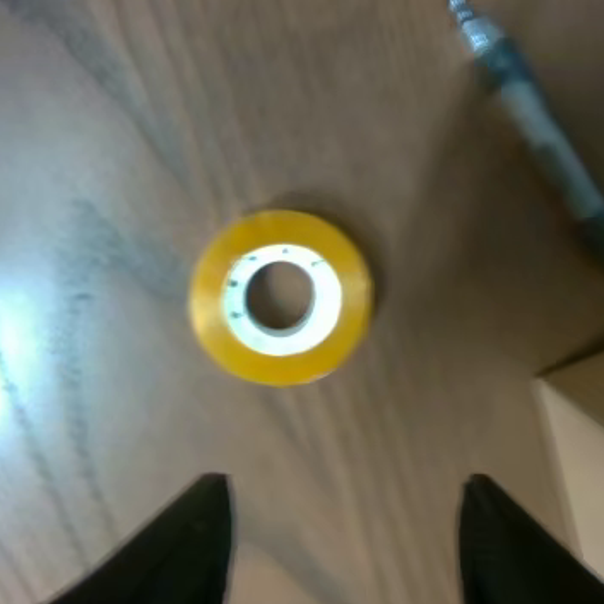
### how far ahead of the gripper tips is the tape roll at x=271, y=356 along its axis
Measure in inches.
3.2

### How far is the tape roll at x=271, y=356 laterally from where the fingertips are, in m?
0.022 left

